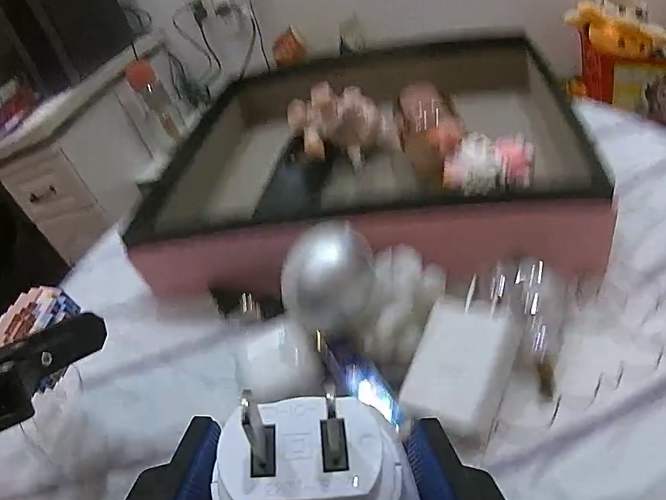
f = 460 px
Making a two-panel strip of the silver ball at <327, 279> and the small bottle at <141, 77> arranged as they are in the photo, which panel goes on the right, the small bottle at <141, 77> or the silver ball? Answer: the silver ball
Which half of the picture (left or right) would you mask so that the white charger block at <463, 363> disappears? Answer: right
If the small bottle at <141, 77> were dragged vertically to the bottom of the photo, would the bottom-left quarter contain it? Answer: yes
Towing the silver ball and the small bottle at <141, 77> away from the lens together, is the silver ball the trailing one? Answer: yes
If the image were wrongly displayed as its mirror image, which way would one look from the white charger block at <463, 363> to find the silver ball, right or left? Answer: right
